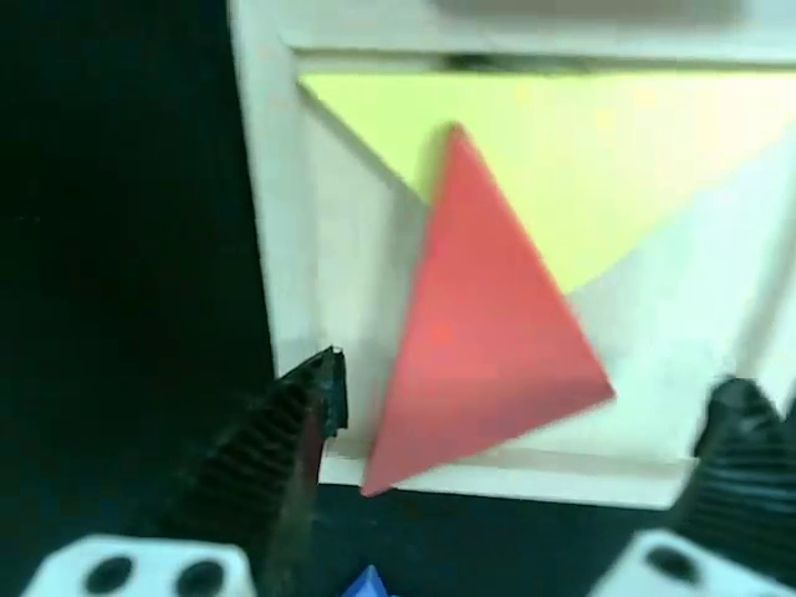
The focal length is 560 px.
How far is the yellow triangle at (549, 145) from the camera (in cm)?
11.7
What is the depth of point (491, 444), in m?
0.145
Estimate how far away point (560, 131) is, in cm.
11.1
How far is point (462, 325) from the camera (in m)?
0.130
